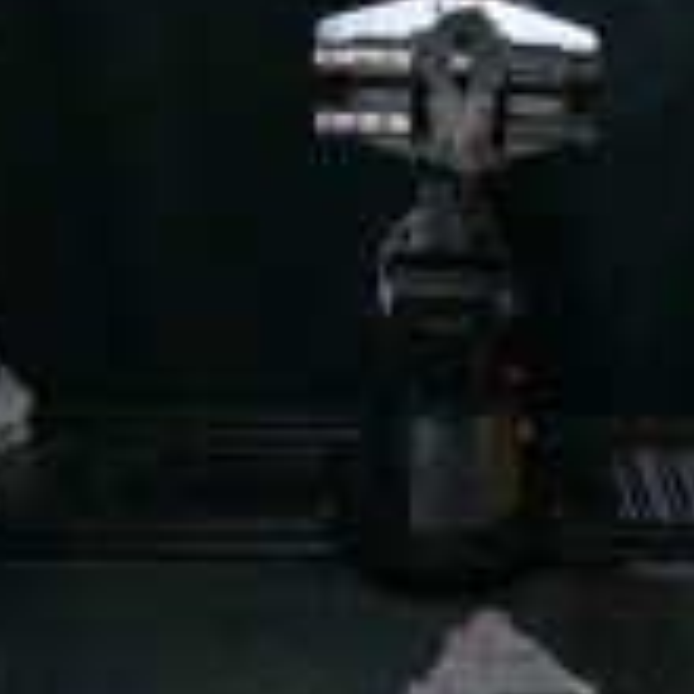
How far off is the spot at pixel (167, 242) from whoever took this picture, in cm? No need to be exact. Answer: ~92 centimeters.
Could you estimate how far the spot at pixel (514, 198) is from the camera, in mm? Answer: ~898 millimeters.
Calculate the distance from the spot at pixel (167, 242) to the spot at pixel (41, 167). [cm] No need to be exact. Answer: ~11 centimeters.
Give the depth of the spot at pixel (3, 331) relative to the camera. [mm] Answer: ~943 millimeters.
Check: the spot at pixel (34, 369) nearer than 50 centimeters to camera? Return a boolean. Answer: False
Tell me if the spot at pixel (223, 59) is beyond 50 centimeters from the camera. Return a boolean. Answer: True
